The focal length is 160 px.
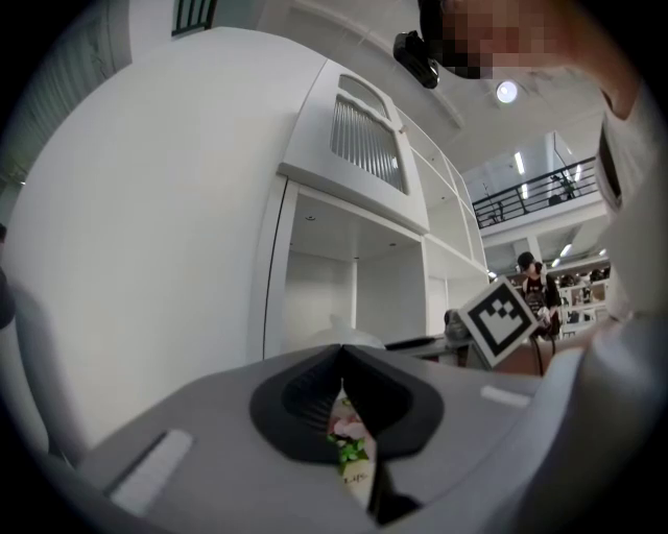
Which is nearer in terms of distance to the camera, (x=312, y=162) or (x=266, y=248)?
(x=266, y=248)

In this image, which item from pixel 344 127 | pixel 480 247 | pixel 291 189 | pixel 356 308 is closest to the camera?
pixel 291 189

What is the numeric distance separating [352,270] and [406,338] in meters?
0.253

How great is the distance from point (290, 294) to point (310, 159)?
306 mm

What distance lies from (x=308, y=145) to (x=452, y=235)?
0.672 metres

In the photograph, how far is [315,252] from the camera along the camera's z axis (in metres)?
0.403

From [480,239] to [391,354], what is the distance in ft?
3.218

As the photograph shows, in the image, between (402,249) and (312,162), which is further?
(402,249)

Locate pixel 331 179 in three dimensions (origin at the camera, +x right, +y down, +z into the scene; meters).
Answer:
(-0.007, -0.110, 0.185)

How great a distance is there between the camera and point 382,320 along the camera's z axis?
36.0cm

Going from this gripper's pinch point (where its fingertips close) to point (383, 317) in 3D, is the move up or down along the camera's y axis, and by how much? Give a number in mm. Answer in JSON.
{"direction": "down", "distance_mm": 69}

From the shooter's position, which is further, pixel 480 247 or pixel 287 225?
pixel 480 247

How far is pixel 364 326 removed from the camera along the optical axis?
16.16 inches

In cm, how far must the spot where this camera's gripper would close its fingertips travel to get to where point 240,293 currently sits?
12.9

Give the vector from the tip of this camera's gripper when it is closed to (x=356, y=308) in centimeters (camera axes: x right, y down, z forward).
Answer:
(5.0, 7.2, 34.7)

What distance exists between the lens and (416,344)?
0.179 m

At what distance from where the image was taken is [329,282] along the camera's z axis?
0.442 meters

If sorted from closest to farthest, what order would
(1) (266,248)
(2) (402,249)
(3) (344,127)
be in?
(1) (266,248) → (3) (344,127) → (2) (402,249)

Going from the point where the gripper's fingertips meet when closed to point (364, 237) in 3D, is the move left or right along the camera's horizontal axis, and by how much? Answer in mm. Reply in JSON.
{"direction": "right", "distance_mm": 45}

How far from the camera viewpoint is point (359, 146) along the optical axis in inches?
9.46

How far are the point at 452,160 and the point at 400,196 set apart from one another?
232.54 inches

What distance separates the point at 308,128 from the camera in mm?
184

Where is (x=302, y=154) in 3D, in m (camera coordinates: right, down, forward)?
(-0.043, -0.139, 0.170)

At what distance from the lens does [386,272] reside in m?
0.372

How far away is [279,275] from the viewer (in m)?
0.150

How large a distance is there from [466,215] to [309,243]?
2.842ft

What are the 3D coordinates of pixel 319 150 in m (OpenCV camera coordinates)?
(-0.023, -0.158, 0.185)
